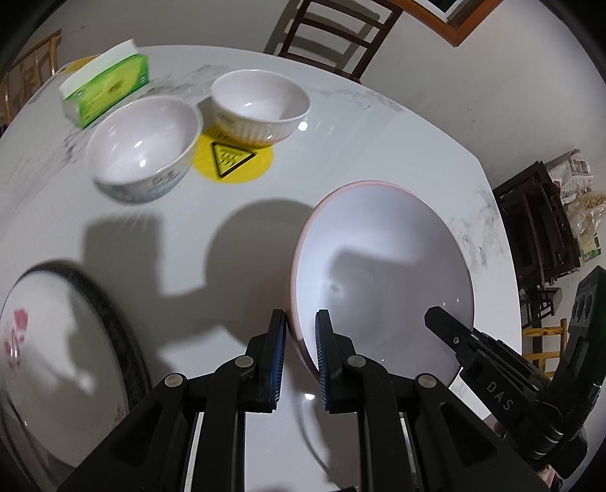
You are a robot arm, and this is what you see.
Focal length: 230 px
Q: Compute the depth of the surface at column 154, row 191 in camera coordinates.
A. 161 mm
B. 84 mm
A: A
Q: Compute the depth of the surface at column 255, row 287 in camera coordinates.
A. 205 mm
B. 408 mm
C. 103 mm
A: A
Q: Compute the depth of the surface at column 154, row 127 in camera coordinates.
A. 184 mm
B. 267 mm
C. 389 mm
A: A
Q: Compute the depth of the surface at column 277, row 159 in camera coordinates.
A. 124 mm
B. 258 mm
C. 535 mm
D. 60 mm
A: B
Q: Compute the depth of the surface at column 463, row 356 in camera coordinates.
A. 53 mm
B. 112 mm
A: B
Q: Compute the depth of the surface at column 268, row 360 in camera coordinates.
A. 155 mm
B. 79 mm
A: B
